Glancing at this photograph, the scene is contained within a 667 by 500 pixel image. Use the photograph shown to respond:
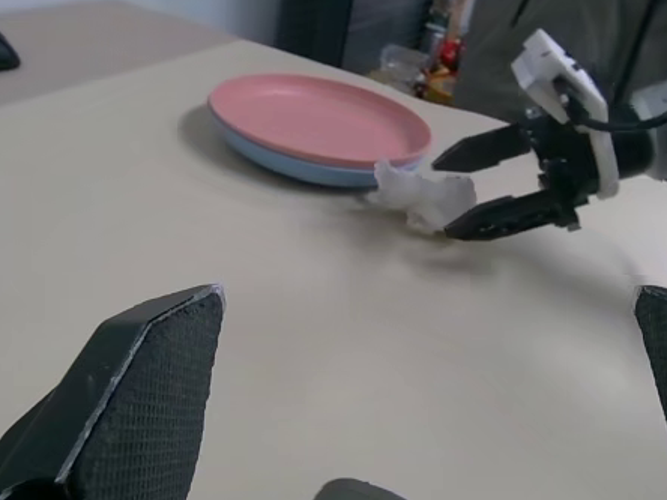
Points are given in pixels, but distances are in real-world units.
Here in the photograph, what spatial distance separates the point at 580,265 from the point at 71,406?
1.408 ft

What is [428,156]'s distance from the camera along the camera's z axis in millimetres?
557

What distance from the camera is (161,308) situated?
84 mm

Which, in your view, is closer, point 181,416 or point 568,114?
point 181,416

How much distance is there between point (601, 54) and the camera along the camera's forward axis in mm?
797

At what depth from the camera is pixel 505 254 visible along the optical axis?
429 mm

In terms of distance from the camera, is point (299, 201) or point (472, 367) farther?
point (299, 201)

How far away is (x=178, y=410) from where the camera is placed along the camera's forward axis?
83mm

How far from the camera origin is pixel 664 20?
0.769 meters

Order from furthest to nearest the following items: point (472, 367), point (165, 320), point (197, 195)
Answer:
point (197, 195) > point (472, 367) > point (165, 320)

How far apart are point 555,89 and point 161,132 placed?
314 mm

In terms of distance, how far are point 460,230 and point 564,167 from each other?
0.080 metres

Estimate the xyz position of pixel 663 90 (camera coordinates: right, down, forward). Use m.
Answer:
(0.216, -0.105, 0.373)

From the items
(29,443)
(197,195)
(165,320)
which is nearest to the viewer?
(29,443)

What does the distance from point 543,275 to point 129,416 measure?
0.386 meters

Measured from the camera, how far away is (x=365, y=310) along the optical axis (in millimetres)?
345

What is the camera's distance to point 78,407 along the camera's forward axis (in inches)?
2.54

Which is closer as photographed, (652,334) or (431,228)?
(652,334)

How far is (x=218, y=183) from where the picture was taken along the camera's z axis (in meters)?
0.442

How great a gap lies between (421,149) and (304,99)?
0.548 ft

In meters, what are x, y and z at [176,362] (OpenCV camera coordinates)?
(-0.022, 0.016, 0.084)

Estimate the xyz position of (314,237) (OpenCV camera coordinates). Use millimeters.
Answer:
(-12, -8, 402)

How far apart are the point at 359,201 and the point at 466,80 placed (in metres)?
0.544
